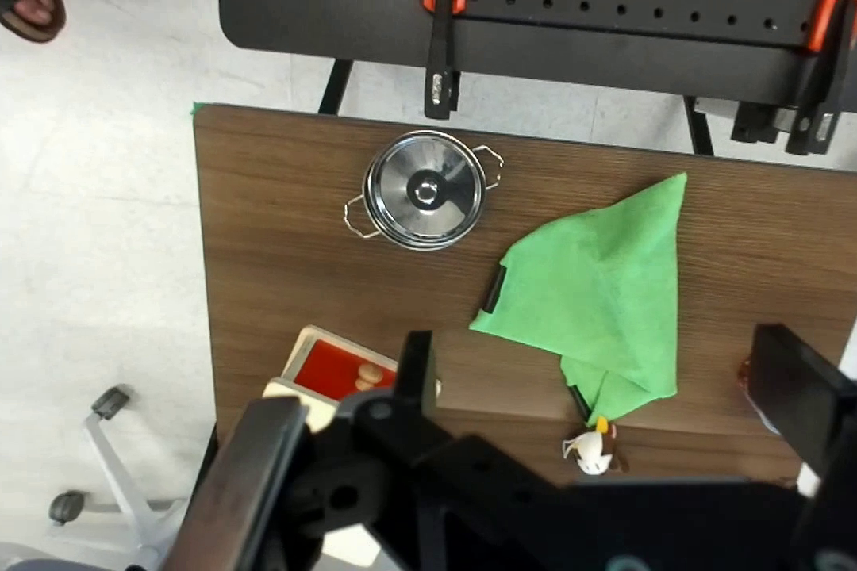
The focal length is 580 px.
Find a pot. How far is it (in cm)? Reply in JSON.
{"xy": [423, 245], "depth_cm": 49.8}
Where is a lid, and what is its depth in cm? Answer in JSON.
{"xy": [445, 211], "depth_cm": 47.5}
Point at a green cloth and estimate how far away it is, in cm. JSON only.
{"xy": [601, 293], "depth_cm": 51.0}
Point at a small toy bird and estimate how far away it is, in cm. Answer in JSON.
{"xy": [590, 454], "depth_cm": 57.8}
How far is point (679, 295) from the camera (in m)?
0.53
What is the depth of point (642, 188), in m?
0.50
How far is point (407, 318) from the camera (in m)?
0.56
